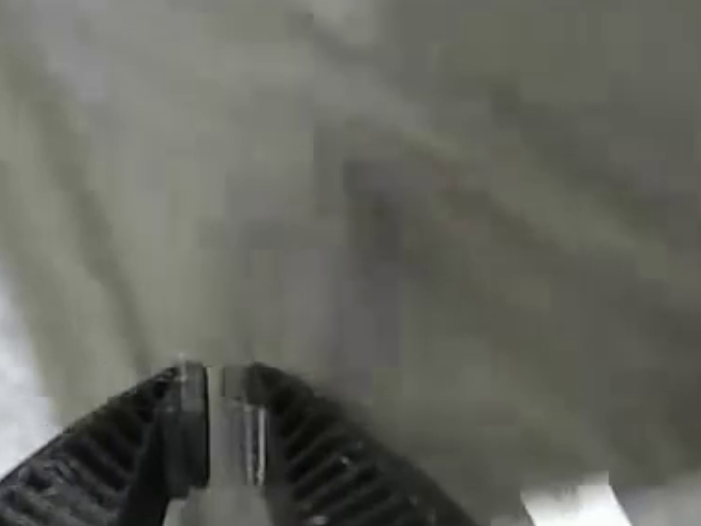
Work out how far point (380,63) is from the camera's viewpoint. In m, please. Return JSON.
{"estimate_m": 0.135}
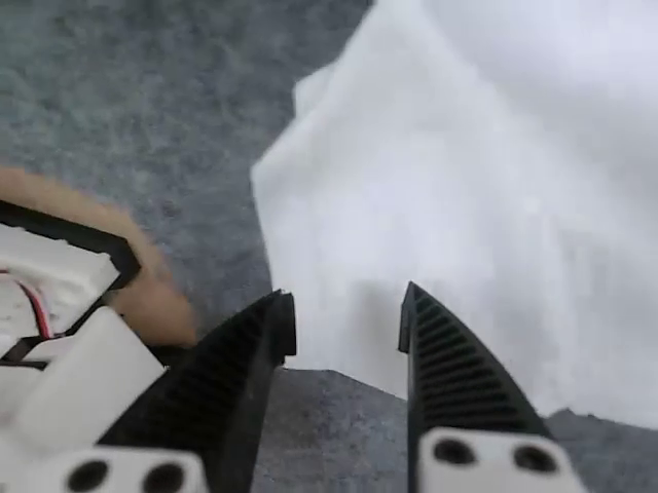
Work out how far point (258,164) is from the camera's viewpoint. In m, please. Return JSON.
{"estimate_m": 0.144}
